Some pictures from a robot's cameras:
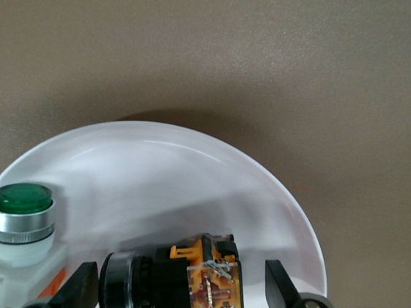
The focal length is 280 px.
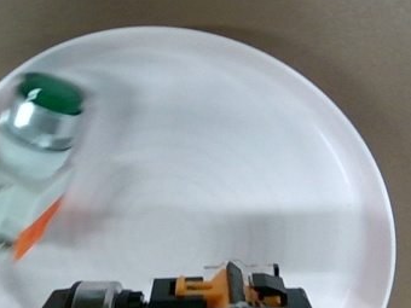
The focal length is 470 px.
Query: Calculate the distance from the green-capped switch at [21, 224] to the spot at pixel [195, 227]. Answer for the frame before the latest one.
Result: about 8.3 cm
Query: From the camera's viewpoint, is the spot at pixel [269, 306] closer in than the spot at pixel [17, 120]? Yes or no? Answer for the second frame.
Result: yes
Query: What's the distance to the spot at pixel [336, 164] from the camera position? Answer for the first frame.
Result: about 14.5 cm
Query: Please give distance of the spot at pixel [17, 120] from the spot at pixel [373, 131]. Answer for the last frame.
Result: about 13.5 cm
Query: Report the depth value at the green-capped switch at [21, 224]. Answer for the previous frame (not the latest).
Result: about 12.3 cm
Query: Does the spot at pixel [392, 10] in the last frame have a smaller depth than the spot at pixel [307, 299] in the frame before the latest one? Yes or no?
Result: no
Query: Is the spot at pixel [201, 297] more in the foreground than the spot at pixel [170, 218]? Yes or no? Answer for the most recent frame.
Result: yes
